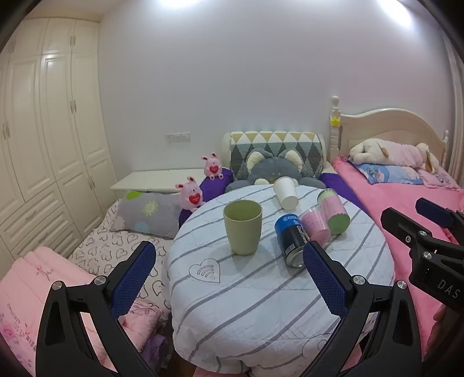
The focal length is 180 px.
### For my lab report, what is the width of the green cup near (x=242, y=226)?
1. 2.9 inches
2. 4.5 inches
1.

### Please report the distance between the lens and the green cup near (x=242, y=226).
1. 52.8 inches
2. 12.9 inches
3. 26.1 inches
2.

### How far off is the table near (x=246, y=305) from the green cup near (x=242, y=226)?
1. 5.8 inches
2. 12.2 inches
1.

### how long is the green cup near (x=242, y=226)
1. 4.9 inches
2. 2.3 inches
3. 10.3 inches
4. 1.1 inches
1.

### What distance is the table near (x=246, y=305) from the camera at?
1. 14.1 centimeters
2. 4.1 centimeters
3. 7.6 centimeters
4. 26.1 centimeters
4.

